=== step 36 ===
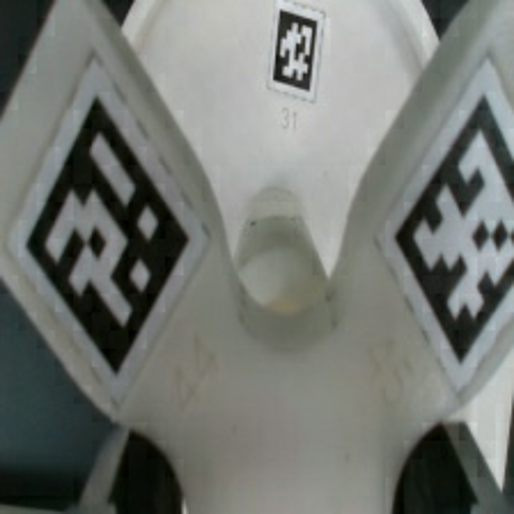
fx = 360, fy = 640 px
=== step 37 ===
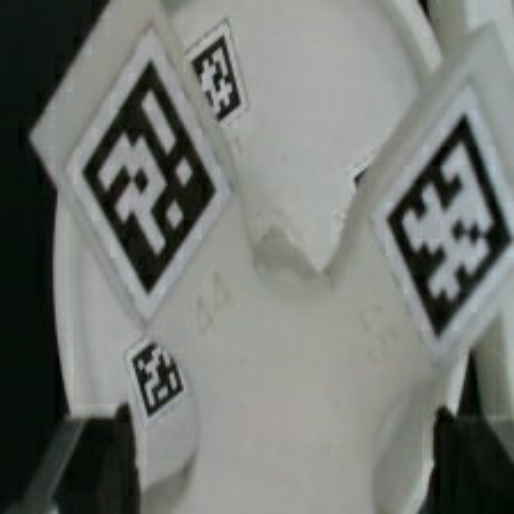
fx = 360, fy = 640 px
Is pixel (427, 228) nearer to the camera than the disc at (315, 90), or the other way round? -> pixel (427, 228)
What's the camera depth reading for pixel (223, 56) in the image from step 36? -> 19.2 centimeters
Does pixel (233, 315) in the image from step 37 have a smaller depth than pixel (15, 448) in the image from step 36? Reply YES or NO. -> YES
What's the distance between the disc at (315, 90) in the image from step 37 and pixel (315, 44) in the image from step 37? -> 1.2 centimeters
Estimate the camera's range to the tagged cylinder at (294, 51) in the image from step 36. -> 19.2 centimeters
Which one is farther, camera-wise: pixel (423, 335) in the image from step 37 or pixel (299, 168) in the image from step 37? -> pixel (299, 168) in the image from step 37
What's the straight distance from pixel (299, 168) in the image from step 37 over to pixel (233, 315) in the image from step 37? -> 11.4 centimeters
